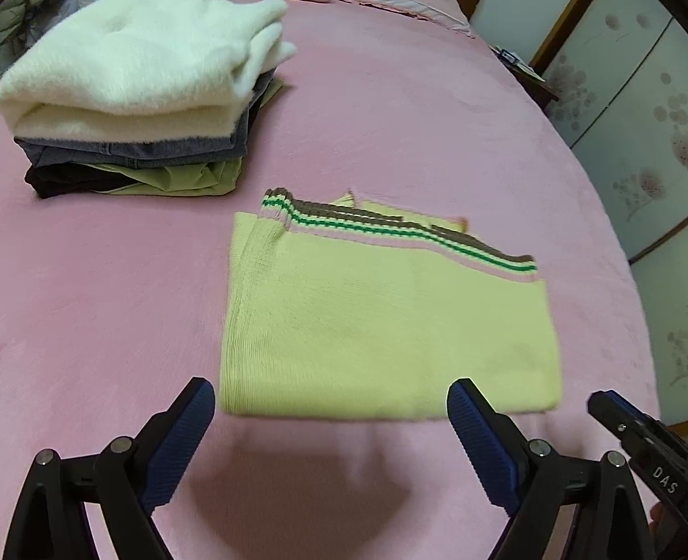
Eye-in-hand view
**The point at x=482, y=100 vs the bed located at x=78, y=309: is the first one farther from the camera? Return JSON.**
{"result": true}

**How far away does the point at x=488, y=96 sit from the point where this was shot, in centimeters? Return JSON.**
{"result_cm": 57.5}

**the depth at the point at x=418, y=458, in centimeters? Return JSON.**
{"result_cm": 18.6}

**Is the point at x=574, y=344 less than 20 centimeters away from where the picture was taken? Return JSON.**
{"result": false}

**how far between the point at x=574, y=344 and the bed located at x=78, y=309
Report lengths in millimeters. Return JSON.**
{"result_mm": 489}

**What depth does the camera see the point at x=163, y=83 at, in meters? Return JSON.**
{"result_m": 0.142}

